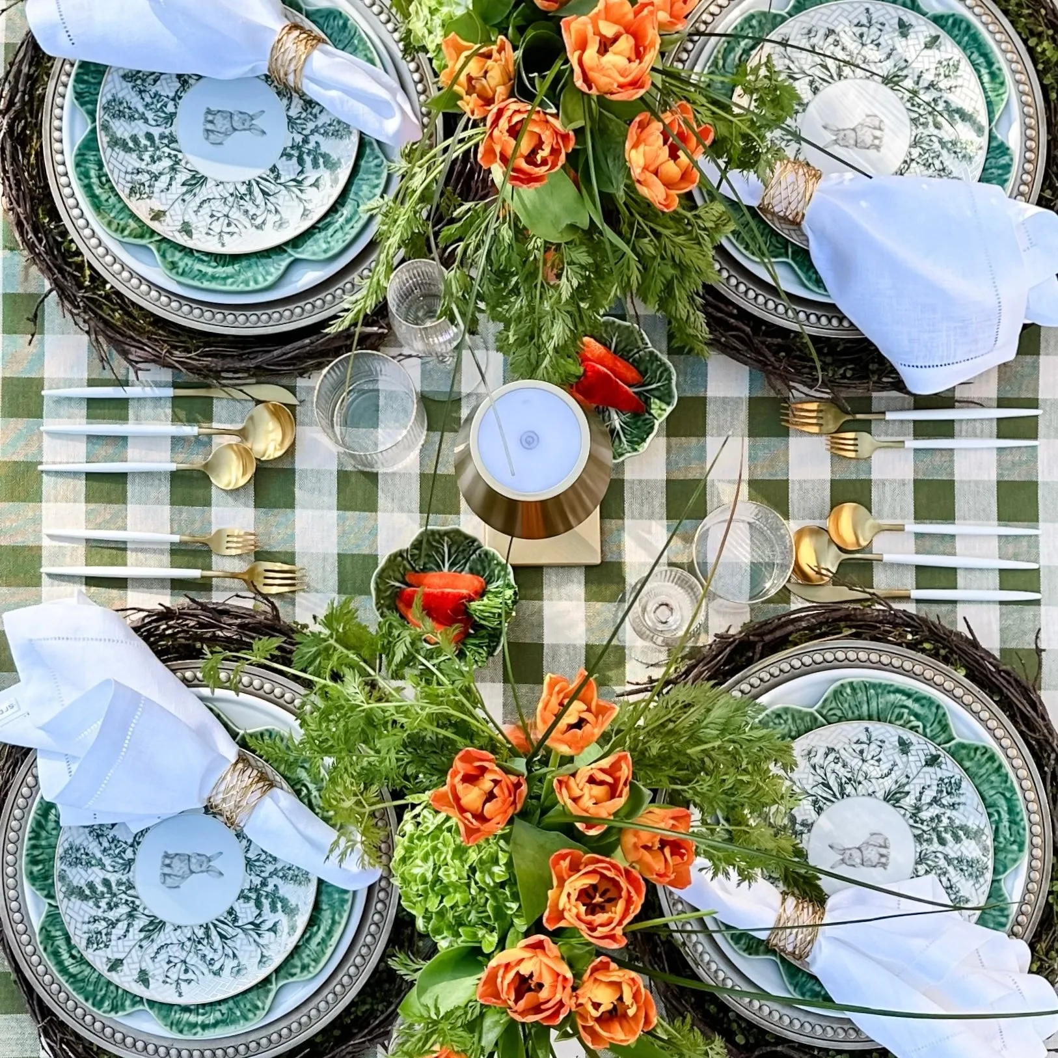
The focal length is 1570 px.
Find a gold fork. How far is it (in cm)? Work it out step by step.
Position in the image: (248, 576)
Opposite edges: (40, 570), (305, 579)
Size in pixels = sqrt((305 - 40)^2 + (579 - 570)^2) = 265 px
Actual size: about 21.9 cm
Depth = focal length * actual size / size in pixels = 1570 * 21.9 / 265 = 129.7 cm
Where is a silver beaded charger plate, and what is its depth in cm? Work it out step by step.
Position in the image: (968, 726)
Opposite edges: (755, 1021), (949, 669)
Size in pixels = sqrt((949 - 755)^2 + (1021 - 669)^2) = 402 px
Actual size: about 31.6 cm
Depth = focal length * actual size / size in pixels = 1570 * 31.6 / 402 = 123.4 cm
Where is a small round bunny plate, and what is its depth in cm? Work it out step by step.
Position in the image: (180, 906)
Opposite edges: (55, 885), (305, 927)
Size in pixels = sqrt((305 - 55)^2 + (927 - 885)^2) = 254 px
Actual size: about 20.1 cm
Depth = focal length * actual size / size in pixels = 1570 * 20.1 / 254 = 124.2 cm
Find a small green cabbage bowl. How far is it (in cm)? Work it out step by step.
Position in the image: (451, 562)
Opposite edges: (371, 591), (517, 593)
Size in pixels = sqrt((517 - 371)^2 + (593 - 591)^2) = 146 px
Actual size: about 11.6 cm
Depth = focal length * actual size / size in pixels = 1570 * 11.6 / 146 = 124.7 cm
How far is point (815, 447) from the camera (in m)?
1.307
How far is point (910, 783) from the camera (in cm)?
124.3
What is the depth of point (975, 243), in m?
1.218
